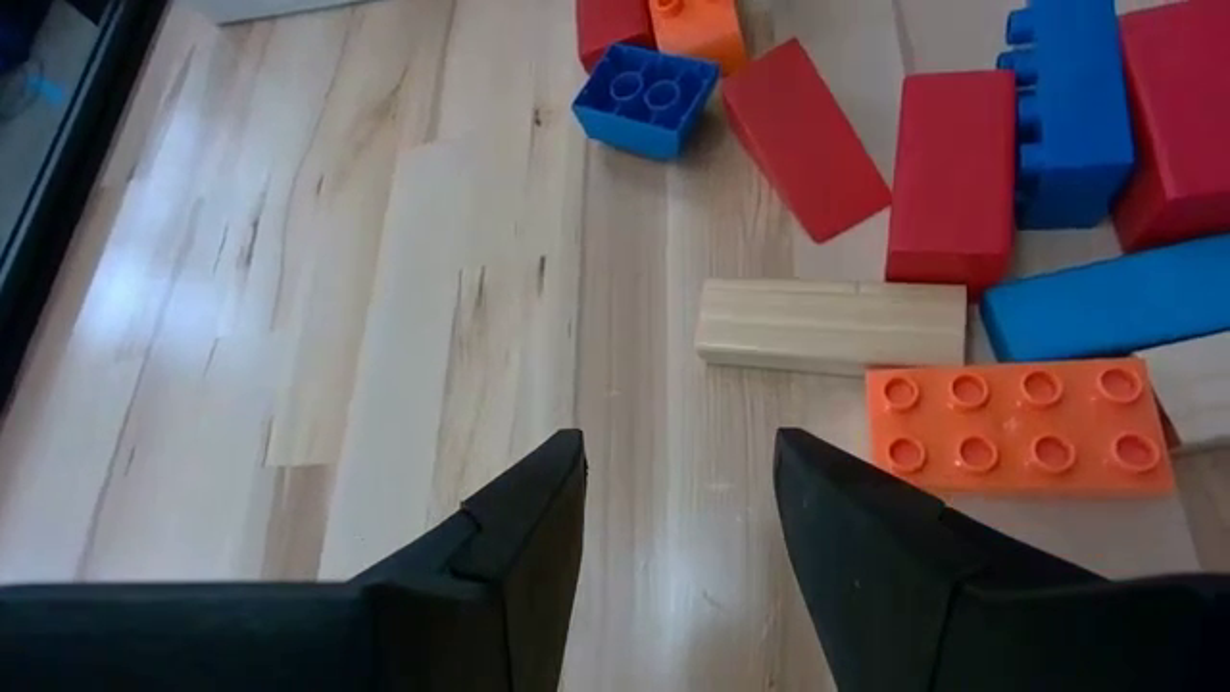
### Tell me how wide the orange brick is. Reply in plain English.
A grasp on the orange brick requires a jaw opening of about 1.3 in.

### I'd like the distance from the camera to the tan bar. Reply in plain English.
The image puts the tan bar at a depth of 7.1 in.

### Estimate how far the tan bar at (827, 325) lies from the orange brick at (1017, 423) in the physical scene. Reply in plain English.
From the orange brick to the tan bar it is 2.1 in.

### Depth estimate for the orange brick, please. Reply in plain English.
From the lens, the orange brick is about 5.9 in away.

